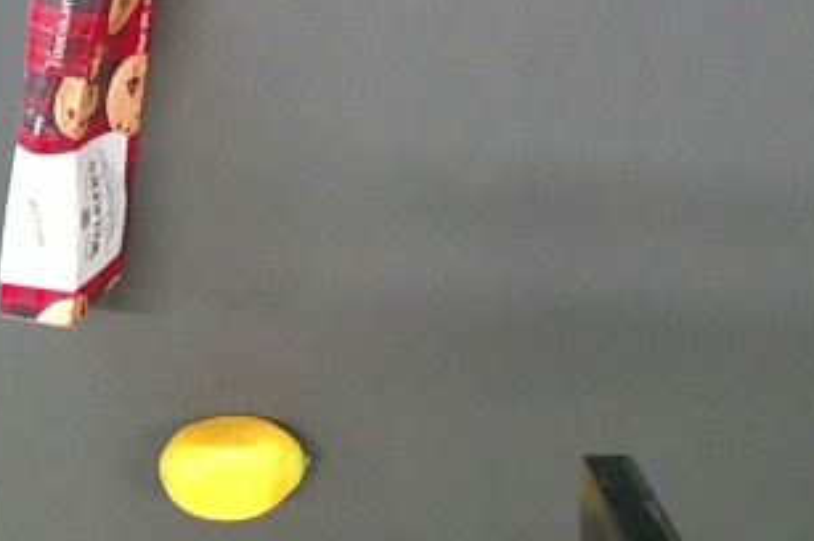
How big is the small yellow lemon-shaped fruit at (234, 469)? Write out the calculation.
True size ~ 8.1 cm
Edges: (160, 469), (303, 469)
Size in the image = 303 - 160 = 143 px
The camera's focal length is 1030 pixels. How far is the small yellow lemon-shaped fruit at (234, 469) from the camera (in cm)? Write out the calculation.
Distance from the camera = focal length * true size / size in the image = 1030 * 8.1 / 143 = 58.3 cm
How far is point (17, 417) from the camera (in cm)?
60.3
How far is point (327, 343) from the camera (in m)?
0.598
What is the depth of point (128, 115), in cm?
55.0
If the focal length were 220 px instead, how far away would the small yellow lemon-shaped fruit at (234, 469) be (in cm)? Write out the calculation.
Distance from the camera = focal length * true size / size in the image = 220 * 8.1 / 143 = 12.5 cm
